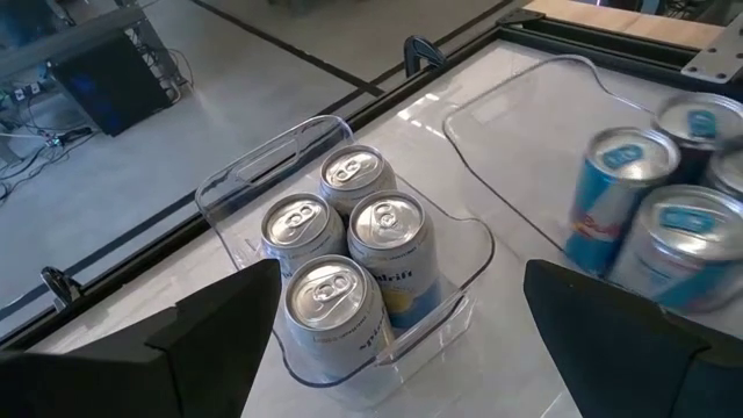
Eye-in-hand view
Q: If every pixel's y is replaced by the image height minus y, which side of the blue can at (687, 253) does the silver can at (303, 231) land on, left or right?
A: Left
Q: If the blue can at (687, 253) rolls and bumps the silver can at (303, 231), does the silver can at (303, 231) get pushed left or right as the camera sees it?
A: Left
